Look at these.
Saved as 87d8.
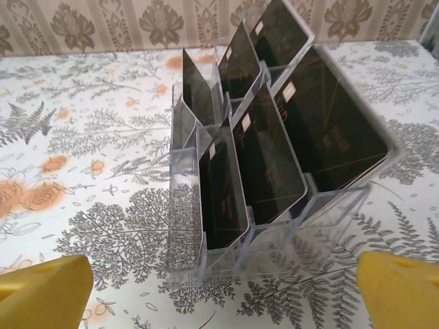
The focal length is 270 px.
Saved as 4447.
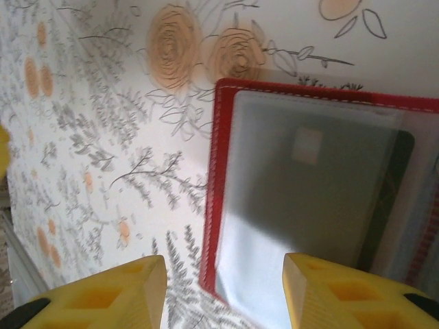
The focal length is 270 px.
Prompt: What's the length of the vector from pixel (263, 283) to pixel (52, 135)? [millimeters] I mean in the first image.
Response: It comes to 264 mm.

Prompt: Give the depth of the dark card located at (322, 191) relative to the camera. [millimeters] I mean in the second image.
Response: Roughly 86 mm.

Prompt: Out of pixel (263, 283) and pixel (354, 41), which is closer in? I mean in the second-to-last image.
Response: Pixel (263, 283), it seems.

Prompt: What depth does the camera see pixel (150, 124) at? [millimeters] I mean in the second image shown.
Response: Approximately 153 mm.

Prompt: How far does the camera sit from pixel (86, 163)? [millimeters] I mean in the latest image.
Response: Roughly 218 mm from the viewpoint.

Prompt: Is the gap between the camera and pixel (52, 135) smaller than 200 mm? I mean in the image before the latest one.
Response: no

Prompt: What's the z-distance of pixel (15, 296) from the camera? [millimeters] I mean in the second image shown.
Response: Close to 522 mm.

